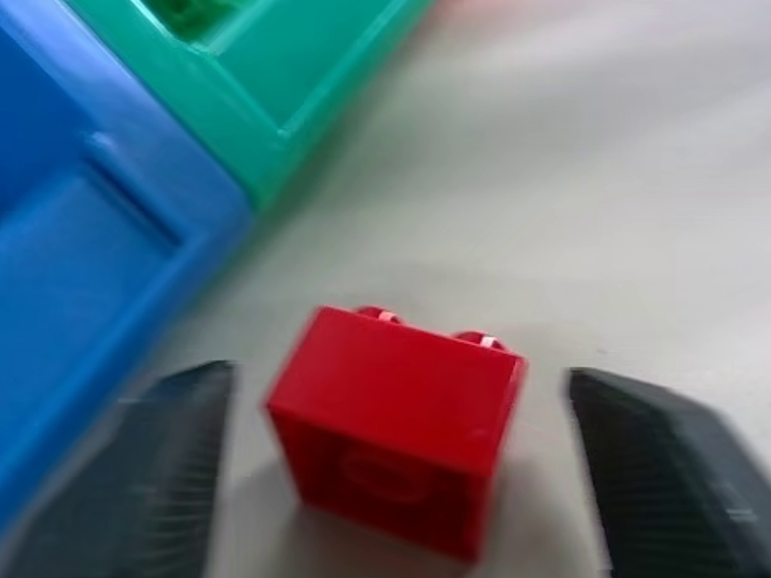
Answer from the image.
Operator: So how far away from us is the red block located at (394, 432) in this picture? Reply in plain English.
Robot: The red block located at (394, 432) lies at roughly 9.2 cm from the camera.
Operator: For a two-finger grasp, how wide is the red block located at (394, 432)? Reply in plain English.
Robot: The red block located at (394, 432) measures 3.4 cm across.
